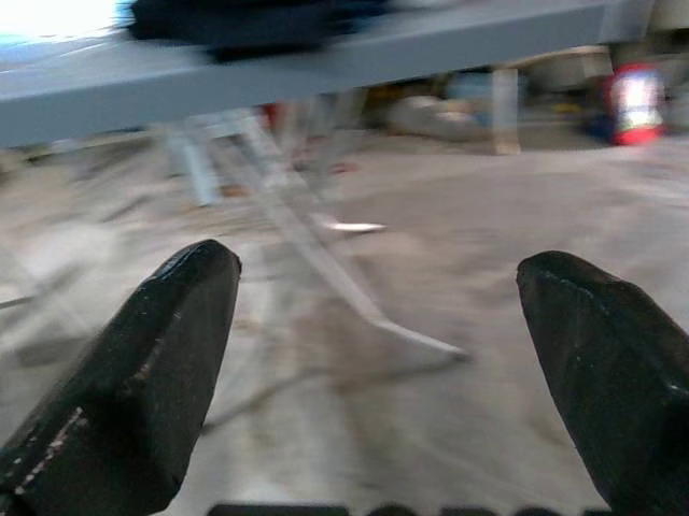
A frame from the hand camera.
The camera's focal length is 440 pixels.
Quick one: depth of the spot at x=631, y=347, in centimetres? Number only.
6.4
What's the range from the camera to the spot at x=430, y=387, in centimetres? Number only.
94.6
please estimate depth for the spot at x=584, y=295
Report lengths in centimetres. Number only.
7.6
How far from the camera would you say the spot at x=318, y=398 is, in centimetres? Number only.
94.5
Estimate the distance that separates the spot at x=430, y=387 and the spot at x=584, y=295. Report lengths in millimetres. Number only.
926
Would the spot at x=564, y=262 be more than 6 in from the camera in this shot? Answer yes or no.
No
